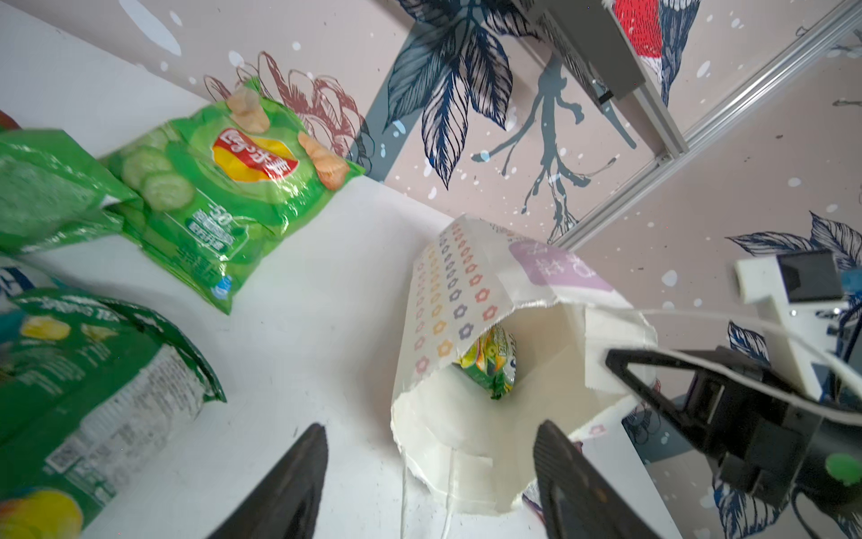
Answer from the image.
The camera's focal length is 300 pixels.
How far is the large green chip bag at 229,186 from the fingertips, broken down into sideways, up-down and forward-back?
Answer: left: 183 millimetres, up: 21 millimetres, forward: 224 millimetres
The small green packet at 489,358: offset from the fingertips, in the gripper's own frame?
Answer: right: 80 millimetres, down: 187 millimetres, forward: 232 millimetres
